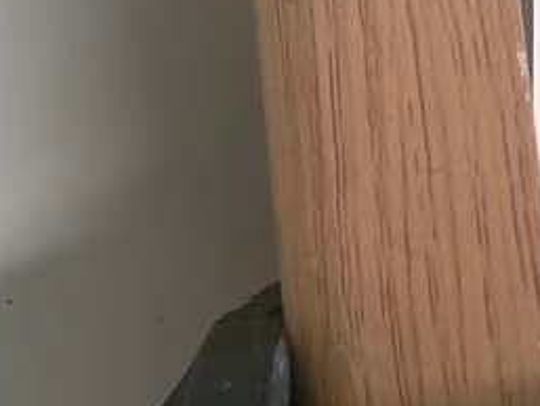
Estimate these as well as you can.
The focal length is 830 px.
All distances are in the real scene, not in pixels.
The point at (303, 360) lies at a distance from the point at (484, 259) of about two centimetres.
The point at (324, 251) sits eight centimetres from the camera.
Along the camera's viewing axis, the point at (312, 373) is eight centimetres out.
In this image, the depth of the point at (309, 129) is roughly eight centimetres.
